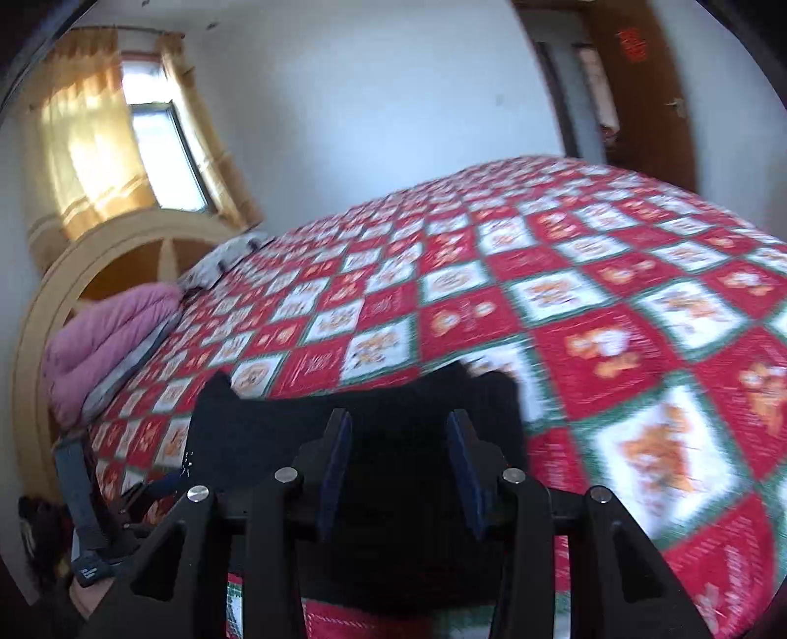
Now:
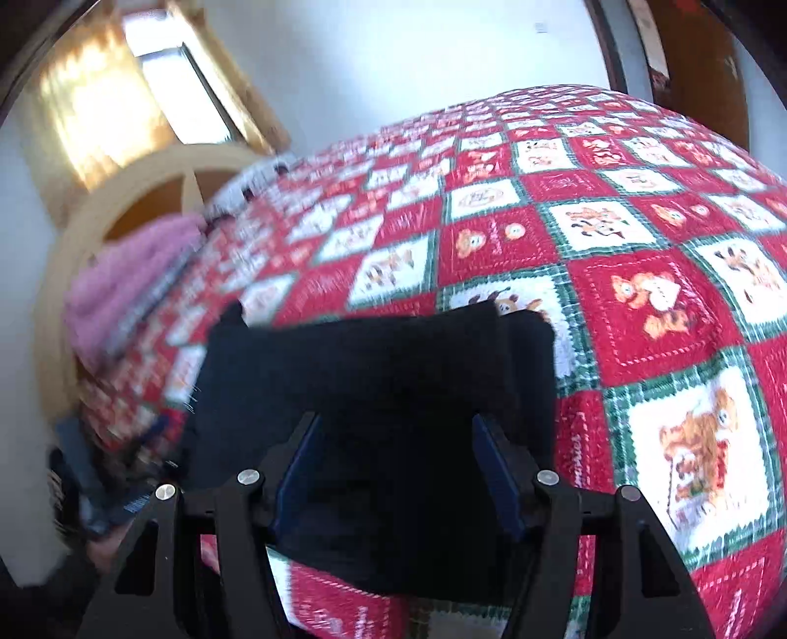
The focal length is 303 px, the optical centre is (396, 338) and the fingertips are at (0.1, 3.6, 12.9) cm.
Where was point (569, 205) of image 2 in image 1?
[529, 281]
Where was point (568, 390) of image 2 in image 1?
[540, 430]
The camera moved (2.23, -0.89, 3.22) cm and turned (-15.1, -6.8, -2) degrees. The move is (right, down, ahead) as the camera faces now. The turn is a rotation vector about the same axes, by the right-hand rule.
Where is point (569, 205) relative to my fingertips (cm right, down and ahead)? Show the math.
Match in image 1: (529, 281)
Lens distortion: too large to triangulate
Depth ≈ 22.2 cm
Right of the camera ≈ 15.7 cm
Down from the camera ≈ -12.0 cm
From the fingertips = (right, down, depth) - fingertips = (15.7, -12.0, 22.2) - (0.1, 3.6, 12.9) = (15.6, -15.6, 9.3) cm
Would closing now pinch that exact spot? no
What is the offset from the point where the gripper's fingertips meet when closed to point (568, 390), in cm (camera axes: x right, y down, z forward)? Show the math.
Match in image 1: (540, 430)
Lens distortion: too large to triangulate
Depth ≈ 12.7 cm
Right of the camera ≈ 8.2 cm
Down from the camera ≈ 2.5 cm
From the fingertips = (right, down, depth) - fingertips = (8.2, 2.5, 12.7) - (0.1, 3.6, 12.9) = (8.1, -1.1, -0.2) cm
Would closing now pinch that exact spot? no
